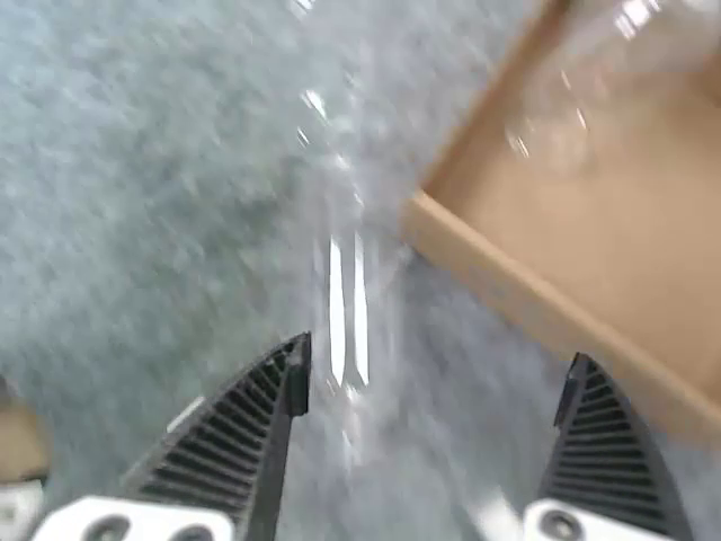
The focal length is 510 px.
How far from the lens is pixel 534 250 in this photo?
25.7cm

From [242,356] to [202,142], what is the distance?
0.107 m

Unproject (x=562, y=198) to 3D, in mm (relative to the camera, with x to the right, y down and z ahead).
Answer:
(100, -38, 265)

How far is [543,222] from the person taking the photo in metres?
0.262

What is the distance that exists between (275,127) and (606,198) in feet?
0.572

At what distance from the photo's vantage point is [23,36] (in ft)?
0.831

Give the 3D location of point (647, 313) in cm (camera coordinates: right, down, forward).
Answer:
(13.7, 2.1, 25.3)

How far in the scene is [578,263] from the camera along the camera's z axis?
0.257 m

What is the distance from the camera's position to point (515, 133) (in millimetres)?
270

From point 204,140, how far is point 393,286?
0.118 m

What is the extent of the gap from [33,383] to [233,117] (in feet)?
0.501

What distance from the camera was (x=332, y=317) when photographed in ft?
0.779

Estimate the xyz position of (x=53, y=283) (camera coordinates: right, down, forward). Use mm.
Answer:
(-146, 6, 234)

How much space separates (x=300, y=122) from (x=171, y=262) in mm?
92

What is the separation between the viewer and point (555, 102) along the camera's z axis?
0.896 feet

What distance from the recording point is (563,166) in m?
0.269

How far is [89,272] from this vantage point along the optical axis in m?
0.236

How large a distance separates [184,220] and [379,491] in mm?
153
